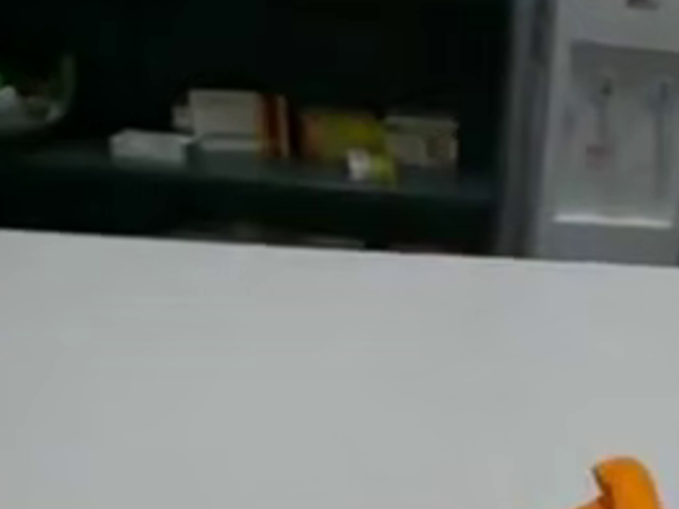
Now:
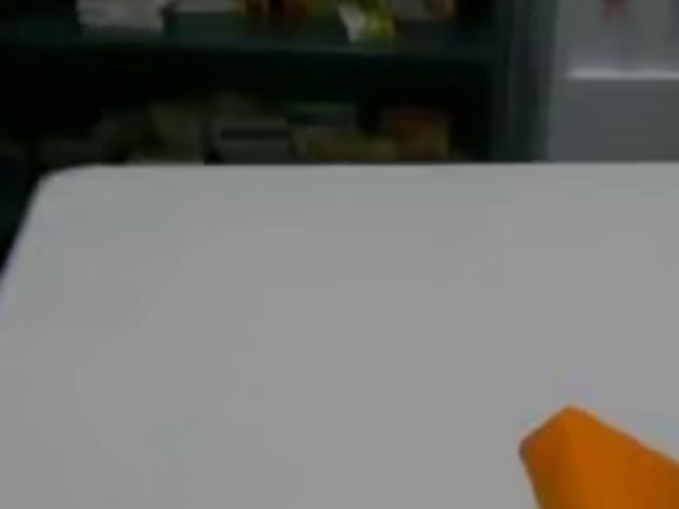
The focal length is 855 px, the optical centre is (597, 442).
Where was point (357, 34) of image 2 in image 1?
[360, 174]
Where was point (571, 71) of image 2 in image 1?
[558, 214]
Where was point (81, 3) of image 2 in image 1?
[115, 138]
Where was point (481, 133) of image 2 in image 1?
hidden
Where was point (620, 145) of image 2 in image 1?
hidden
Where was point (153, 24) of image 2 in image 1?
[176, 157]
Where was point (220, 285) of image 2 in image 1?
[53, 329]
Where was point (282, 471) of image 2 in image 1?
[28, 488]
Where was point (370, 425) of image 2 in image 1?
[138, 455]
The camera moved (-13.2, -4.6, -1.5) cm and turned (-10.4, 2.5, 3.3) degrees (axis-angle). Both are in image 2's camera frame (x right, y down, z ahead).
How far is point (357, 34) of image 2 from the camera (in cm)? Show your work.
In image 1: (360, 174)
Lens distortion: small
Without the rotation = (360, 174) rotated by (10.4, -2.5, -3.3) degrees = (278, 3)
Parallax in x = 278 - 357 = -79 px
Pixels from centre = 278 - 597 = -319 px
Depth = (focal length * move right - pixels from centre * move ahead) / parallax = (855 * (-13.2) - (-319) * (-1.5)) / (-79) = (-11286 - 478.5) / (-79) = -11764.5 / (-79) = 148.9 cm
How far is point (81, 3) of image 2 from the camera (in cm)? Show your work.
In image 1: (115, 138)
Lens distortion: small
Without the rotation = (115, 138) rotated by (10.4, -2.5, -3.3) degrees = (-4, -29)
Parallax in x = -4 - 81 = -85 px
Pixels from centre = -4 - 597 = -601 px
Depth = (focal length * move right - pixels from centre * move ahead) / parallax = (855 * (-13.2) - (-601) * (-1.5)) / (-85) = (-11286 - 901.5) / (-85) = -12187.5 / (-85) = 143.4 cm
